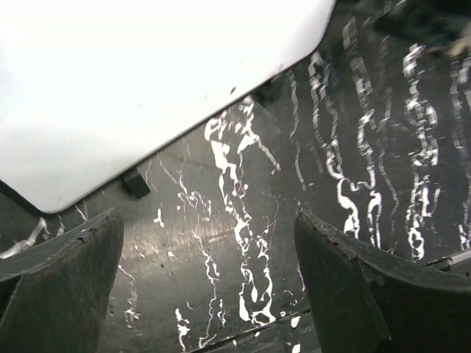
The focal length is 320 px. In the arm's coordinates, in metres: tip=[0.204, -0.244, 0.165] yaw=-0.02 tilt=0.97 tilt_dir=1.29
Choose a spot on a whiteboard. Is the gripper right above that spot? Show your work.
Whiteboard: pixel (59, 84)
Where the gripper would land: (150, 206)
Offset right in the picture ≈ -0.068 m
Offset up in the picture ≈ 0.066 m
Picture right, in the arm's axes = (cos(yaw), sin(yaw)) = (cos(-0.02), sin(-0.02)) = (1.000, -0.020)
Picture up, in the arm's axes = (-sin(yaw), cos(yaw)) = (0.020, 1.000)
Move = offset right · picture right + offset up · picture up = -0.068 · (1.000, -0.020) + 0.066 · (0.020, 1.000) = (-0.067, 0.067) m
Target = tip + move = (0.204, -0.244) + (-0.067, 0.067) = (0.137, -0.177) m
Length of the move = √((-0.067)² + 0.067²) = 0.095 m
Lined up (within 0.02 m)? 0.095 ≥ 0.02, so no
